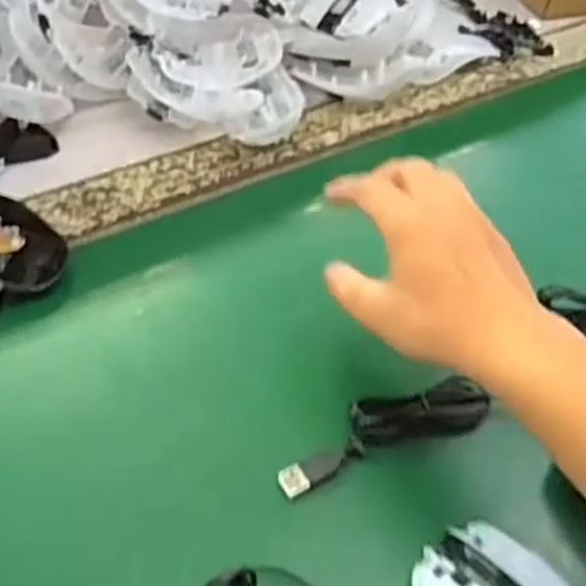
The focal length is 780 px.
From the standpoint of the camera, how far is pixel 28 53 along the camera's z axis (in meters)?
0.54

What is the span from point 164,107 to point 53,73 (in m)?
0.09

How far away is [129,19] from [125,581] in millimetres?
419

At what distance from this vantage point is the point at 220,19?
0.58m

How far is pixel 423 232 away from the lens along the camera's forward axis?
1.236ft

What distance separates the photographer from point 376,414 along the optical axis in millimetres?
427

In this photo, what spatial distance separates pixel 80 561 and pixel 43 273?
232 mm

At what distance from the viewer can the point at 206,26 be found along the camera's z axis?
0.58 metres

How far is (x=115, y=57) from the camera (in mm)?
571

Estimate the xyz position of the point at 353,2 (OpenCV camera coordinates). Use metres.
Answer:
(0.045, -0.218, 0.585)

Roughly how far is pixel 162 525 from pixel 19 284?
0.782 ft

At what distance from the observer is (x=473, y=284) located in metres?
0.36

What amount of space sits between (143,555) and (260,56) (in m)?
0.38

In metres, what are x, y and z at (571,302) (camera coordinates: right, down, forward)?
(0.173, 0.006, 0.491)

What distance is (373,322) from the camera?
1.268 ft

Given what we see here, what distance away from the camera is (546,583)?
1.202ft

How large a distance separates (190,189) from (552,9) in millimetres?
427

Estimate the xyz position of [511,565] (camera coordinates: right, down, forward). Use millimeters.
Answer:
(103, 129, 372)
